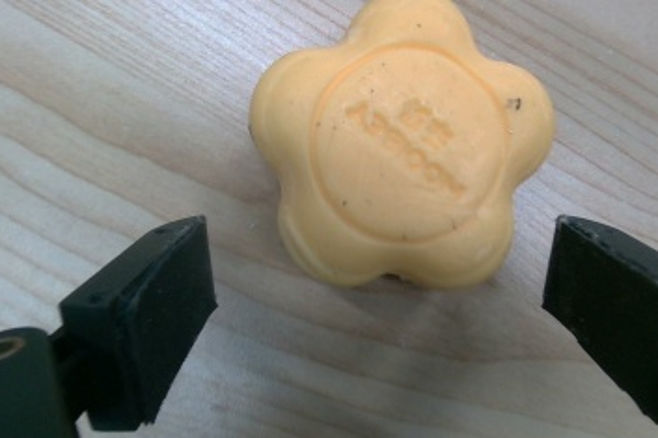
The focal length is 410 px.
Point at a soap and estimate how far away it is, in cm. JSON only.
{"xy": [403, 125], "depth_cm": 6.8}
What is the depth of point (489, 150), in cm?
7.7
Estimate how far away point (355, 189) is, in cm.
7.7
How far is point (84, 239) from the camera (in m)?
0.109
